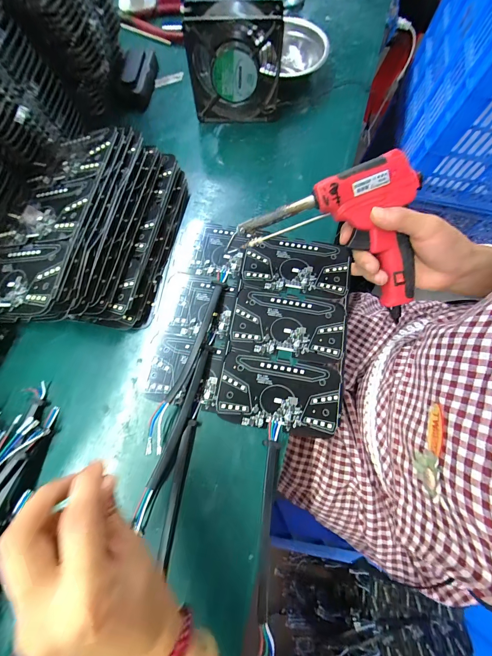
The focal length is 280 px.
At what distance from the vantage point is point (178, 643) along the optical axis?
17.4 centimetres

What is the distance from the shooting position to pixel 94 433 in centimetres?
29.8

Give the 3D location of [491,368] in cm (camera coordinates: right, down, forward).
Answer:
(17.4, 2.8, 20.2)

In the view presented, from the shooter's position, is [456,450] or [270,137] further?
[270,137]

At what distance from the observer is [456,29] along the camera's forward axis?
614mm

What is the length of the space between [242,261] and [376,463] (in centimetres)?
31.1

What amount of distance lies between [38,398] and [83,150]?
28.7 centimetres

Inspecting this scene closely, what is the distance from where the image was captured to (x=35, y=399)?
30.0 cm

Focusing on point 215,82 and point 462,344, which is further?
point 215,82

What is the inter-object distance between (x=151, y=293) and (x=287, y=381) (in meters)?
0.197

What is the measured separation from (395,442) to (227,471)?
6.97 inches

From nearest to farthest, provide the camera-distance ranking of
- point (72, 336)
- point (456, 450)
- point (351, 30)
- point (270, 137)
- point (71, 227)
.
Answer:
point (456, 450) → point (71, 227) → point (72, 336) → point (270, 137) → point (351, 30)

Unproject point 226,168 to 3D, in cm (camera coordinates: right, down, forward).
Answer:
(-2.8, -23.1, 39.4)

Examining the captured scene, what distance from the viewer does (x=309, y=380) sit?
311 mm

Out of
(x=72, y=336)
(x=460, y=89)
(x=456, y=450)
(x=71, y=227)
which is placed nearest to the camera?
(x=456, y=450)

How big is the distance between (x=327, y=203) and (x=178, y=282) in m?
0.193

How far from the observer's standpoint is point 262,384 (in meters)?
0.309

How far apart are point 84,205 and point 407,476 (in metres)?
0.418

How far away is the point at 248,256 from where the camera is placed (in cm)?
35.2

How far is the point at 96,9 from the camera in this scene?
0.354 metres

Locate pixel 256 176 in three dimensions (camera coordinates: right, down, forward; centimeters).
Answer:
(1.4, -22.0, 39.5)

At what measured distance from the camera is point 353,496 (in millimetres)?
368

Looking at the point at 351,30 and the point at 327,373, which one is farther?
the point at 351,30
